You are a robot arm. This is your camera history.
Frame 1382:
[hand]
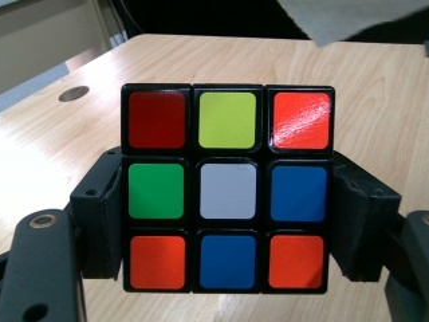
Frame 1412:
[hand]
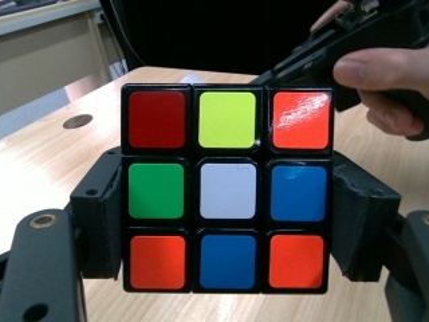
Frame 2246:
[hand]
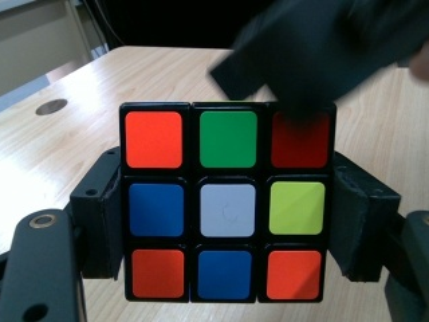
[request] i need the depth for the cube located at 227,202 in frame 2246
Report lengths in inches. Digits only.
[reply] 3.2
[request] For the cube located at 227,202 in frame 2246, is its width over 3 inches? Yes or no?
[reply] no
